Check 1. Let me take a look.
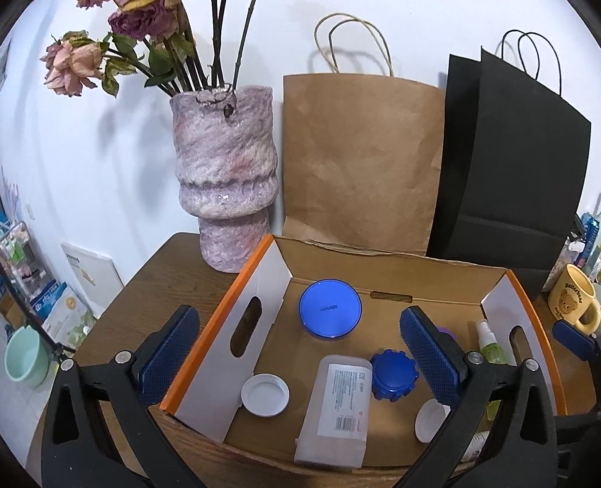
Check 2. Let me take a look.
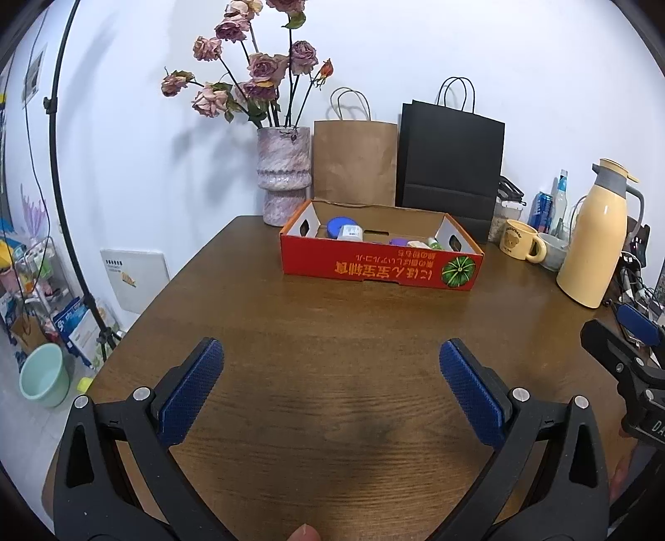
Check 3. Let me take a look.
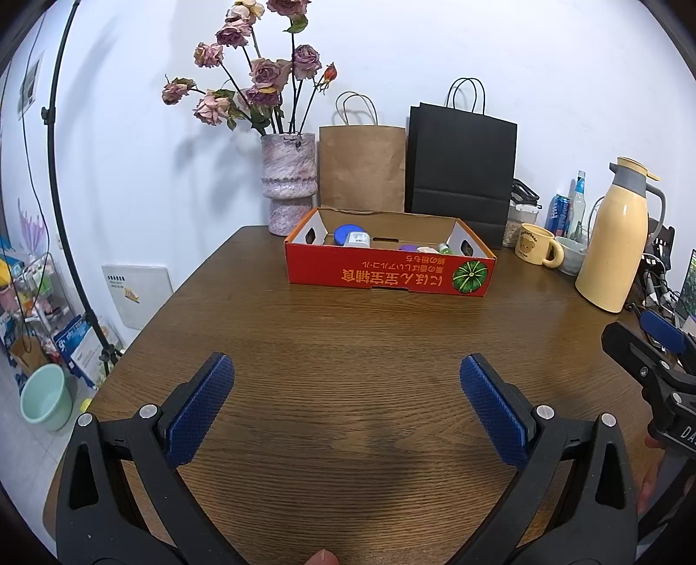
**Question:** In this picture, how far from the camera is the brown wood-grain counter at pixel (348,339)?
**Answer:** 0.311 meters

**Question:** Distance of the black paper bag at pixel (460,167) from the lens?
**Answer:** 0.521 meters

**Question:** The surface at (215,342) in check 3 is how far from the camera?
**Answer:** 0.290 meters

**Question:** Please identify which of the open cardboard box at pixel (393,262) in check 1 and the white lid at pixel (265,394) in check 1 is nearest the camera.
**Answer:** The white lid

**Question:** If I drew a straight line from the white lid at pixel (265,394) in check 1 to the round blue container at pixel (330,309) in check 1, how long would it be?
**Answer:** 0.108 meters

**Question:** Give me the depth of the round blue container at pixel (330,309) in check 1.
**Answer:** 0.235 meters

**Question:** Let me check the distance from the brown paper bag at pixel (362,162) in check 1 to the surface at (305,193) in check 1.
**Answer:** 0.084 meters

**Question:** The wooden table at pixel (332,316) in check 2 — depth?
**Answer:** 0.328 meters

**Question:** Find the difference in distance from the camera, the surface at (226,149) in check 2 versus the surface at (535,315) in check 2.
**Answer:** 0.294 meters

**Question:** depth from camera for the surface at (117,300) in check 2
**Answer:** 0.912 meters

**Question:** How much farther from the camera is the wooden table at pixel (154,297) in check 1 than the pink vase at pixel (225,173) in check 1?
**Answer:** 0.043 meters

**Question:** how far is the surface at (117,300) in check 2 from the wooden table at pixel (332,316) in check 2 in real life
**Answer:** 1.193 meters

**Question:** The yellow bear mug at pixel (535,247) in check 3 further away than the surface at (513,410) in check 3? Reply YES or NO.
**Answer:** YES

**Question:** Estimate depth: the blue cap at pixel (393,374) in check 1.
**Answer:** 0.181 meters

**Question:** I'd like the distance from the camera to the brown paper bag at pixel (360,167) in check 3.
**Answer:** 0.576 meters

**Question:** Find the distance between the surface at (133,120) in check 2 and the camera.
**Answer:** 0.554 meters

